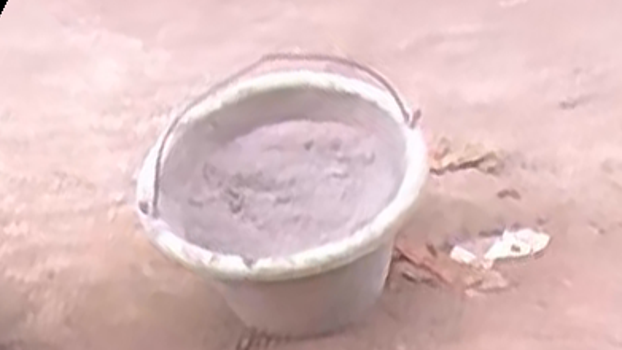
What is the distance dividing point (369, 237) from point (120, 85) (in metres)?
0.532

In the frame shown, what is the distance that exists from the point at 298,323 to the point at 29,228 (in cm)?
32.2

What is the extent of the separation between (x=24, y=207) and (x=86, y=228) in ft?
0.277

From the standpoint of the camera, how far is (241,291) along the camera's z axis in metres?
1.161

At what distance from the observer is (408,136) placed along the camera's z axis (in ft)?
3.565

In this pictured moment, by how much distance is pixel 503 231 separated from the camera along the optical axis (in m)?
1.205

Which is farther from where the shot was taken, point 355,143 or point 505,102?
point 505,102

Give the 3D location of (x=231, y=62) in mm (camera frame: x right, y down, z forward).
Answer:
(-95, -135, 1419)

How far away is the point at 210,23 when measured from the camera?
4.864ft

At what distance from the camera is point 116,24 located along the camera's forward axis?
1.529m

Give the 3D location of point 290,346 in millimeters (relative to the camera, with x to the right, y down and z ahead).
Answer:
(-19, 161, 1114)

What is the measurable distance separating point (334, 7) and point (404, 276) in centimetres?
50.7

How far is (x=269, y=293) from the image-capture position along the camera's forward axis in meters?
1.161

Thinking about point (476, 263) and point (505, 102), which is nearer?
point (476, 263)

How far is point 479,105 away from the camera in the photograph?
139.4cm

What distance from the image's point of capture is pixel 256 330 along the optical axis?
1.139 m

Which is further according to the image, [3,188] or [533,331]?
[3,188]

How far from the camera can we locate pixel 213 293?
1.173m

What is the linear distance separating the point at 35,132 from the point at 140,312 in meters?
0.320

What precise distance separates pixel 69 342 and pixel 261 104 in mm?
304

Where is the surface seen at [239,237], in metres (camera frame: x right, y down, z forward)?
(-0.068, 0.060, 1.126)
